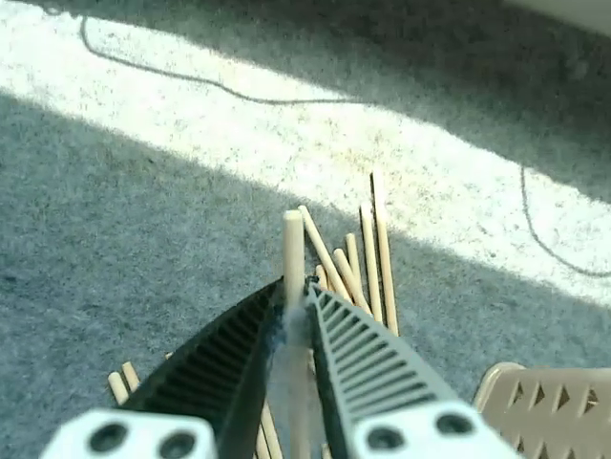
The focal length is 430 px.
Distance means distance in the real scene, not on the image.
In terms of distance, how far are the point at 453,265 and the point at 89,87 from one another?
0.25 m

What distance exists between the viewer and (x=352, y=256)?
0.26 meters

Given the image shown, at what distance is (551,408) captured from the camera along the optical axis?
0.20m

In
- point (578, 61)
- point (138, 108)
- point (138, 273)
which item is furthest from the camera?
point (578, 61)

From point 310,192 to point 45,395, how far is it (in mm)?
176

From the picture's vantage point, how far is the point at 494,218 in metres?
0.29

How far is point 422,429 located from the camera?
7.4cm

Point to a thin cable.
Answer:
[189, 77]

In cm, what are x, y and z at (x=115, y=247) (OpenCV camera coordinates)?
(-10.4, 1.0, 23.7)

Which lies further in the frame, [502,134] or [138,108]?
[502,134]

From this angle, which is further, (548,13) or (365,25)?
(548,13)

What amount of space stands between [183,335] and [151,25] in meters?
0.20

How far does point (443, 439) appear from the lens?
0.239ft

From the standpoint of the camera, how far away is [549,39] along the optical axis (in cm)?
34.9

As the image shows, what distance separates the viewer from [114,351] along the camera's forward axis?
221mm

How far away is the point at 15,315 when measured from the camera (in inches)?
8.57

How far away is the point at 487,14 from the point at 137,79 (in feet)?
0.89

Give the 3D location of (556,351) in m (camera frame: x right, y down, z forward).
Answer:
(0.156, 0.075, 0.268)
